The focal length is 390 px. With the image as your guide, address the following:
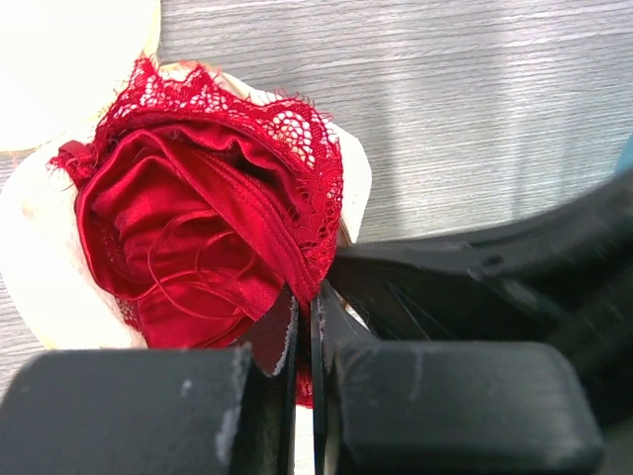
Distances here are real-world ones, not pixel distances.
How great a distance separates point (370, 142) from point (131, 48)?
0.137 m

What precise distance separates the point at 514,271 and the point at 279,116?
0.087 meters

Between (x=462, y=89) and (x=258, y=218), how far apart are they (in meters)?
0.164

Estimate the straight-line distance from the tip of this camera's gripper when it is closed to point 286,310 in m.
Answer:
0.041

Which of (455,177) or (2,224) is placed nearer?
(2,224)

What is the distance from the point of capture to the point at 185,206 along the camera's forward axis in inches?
5.72

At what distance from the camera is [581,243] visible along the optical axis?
8.9cm

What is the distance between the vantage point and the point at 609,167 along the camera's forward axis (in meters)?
0.249

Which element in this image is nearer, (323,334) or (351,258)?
(323,334)

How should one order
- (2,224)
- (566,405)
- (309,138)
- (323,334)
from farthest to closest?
(2,224), (309,138), (323,334), (566,405)

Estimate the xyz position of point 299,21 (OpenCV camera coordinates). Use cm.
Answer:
(-1.0, -11.8, 20.9)

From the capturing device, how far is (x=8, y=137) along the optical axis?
0.199 meters

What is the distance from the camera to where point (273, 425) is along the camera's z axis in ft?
0.178

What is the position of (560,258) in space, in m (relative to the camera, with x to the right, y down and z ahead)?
(0.058, 0.005, 0.092)

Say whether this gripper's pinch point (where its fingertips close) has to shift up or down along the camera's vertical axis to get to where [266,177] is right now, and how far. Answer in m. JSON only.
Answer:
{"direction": "up", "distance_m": 0.040}

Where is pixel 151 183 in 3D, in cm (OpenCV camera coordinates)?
(-6.2, -2.1, 14.5)

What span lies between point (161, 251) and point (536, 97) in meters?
0.230

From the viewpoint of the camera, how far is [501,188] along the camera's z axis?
24.1 cm

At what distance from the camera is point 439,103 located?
0.744ft

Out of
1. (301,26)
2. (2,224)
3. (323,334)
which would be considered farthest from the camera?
(301,26)

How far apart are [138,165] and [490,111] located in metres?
0.198

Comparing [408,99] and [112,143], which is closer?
[112,143]

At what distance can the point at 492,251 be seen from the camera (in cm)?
11.2

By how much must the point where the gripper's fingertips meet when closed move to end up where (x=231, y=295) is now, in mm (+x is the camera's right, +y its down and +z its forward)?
(-30, 3, 1)

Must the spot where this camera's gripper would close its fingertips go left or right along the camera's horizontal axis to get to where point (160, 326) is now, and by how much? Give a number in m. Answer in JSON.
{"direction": "left", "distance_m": 0.062}

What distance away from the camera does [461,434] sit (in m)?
0.029

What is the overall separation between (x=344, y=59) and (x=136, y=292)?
161mm
